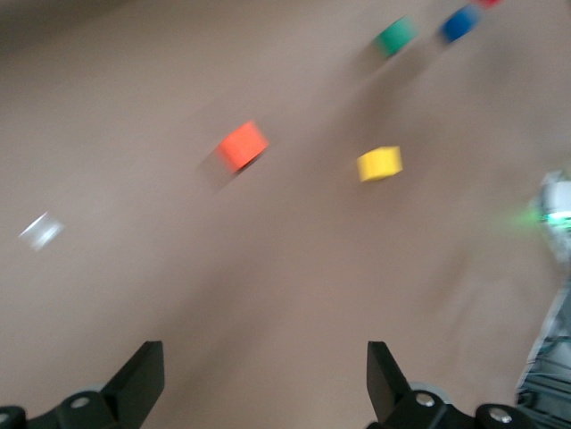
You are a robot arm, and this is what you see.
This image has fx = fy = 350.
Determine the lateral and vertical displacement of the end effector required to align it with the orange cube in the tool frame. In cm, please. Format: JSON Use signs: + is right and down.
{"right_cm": -6.7, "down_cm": -13.5}

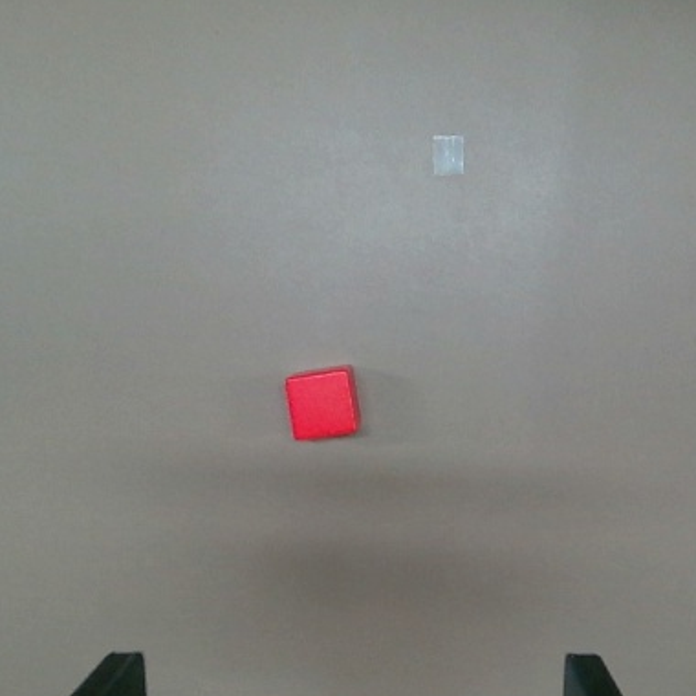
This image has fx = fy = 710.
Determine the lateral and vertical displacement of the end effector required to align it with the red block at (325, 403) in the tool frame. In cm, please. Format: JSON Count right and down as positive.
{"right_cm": -4.8, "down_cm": -2.7}

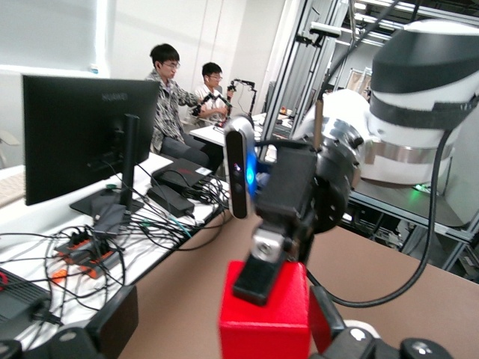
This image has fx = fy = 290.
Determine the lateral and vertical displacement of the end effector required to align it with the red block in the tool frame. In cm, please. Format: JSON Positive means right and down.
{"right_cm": 3.0, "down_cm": 3.5}

